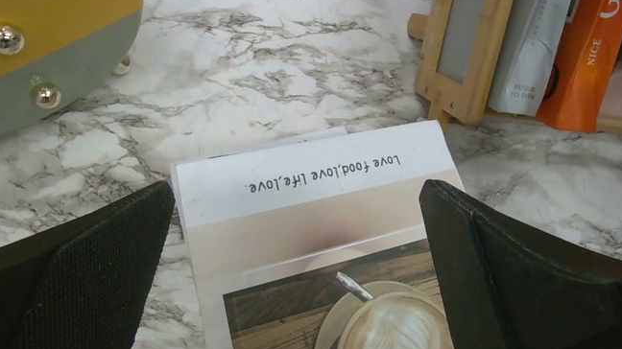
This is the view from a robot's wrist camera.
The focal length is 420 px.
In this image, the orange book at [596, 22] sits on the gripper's right.
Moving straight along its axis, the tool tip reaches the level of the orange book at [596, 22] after 19.4 centimeters.
